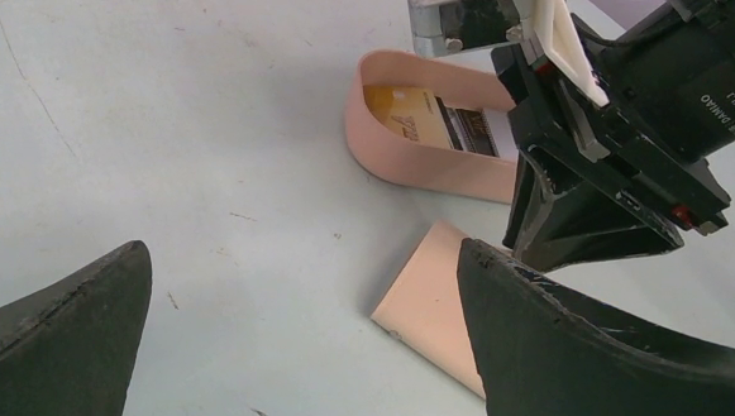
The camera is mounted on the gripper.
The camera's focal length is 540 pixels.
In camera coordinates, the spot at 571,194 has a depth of 246 mm.
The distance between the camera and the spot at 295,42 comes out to 440 mm.
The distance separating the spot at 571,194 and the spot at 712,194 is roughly 51 mm.
